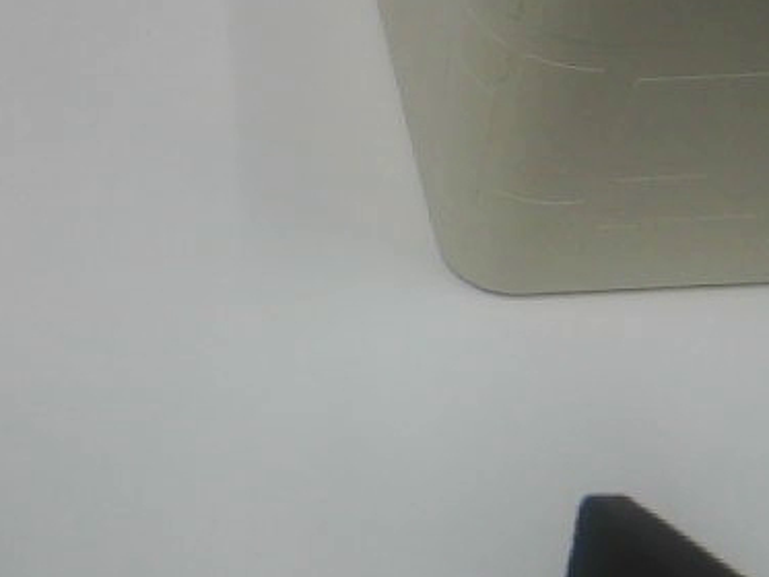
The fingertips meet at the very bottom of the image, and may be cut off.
How much should the claw move across and up or down to aim at the beige bin at (633, 93)? Reply in plain English.
13.6 centimeters to the right and 1.1 centimeters up in the tool frame.

Distance from the jaw tips to the beige bin at (633, 93) along the approach axis? Reply in plain English.
Something like 26.2 centimeters.

